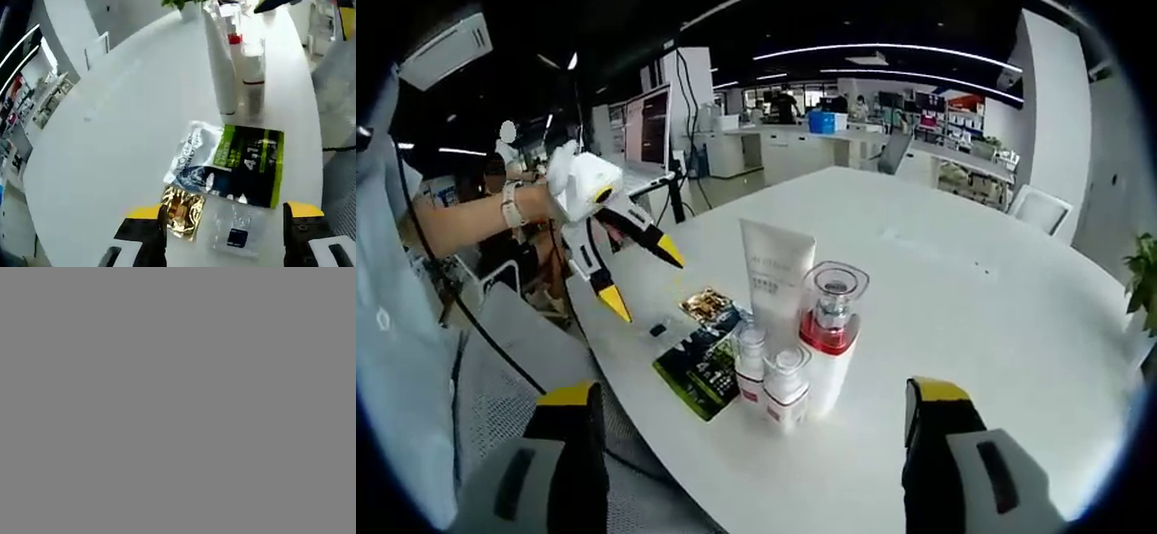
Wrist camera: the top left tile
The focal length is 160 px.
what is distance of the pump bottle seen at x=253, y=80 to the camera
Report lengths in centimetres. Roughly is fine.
17
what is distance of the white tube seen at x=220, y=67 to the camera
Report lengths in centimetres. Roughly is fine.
16
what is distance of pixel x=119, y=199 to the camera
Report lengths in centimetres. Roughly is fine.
25
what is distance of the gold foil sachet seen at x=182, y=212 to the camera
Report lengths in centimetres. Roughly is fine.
20
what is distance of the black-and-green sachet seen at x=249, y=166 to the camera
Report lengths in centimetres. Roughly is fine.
20
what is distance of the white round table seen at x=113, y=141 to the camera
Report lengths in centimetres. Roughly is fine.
34
